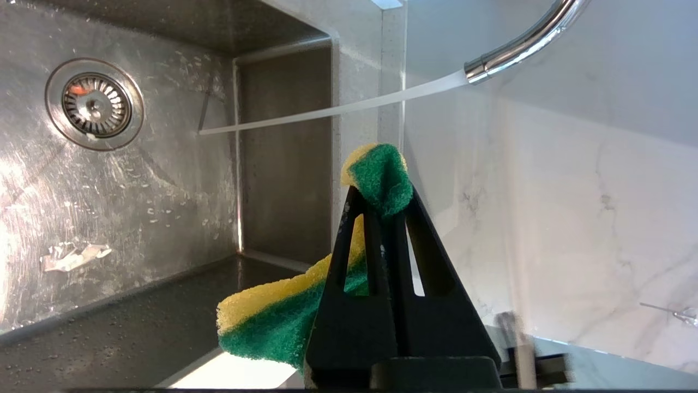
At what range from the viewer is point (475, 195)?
669 millimetres

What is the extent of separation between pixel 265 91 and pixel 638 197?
2.063 feet

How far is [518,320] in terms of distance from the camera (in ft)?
2.134

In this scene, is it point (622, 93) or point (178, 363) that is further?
point (622, 93)

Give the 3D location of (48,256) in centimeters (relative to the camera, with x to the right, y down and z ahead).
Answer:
(-36.7, 6.7, 43.1)

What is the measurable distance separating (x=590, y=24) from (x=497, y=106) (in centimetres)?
17.3

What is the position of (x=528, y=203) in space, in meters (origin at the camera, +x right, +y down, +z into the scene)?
(0.315, 0.005, 0.630)

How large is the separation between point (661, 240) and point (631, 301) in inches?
4.18

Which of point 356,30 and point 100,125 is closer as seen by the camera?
point 100,125

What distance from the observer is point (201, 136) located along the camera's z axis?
614mm

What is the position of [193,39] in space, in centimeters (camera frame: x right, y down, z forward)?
(-24.1, -24.9, 54.6)

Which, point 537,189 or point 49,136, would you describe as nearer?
point 49,136

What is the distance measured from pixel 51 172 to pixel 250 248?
0.332 m

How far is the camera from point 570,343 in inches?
24.23

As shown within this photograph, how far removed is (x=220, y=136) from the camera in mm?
645

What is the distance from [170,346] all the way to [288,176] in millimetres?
328

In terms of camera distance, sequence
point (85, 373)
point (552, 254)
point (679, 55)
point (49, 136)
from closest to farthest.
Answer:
point (85, 373), point (49, 136), point (679, 55), point (552, 254)

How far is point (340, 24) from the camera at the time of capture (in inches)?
23.71

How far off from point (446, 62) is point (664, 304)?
52.5 centimetres

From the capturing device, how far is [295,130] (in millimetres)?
620

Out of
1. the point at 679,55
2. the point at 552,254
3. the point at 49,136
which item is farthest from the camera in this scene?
the point at 552,254

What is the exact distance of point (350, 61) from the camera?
625 millimetres

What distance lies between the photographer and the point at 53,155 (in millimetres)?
431
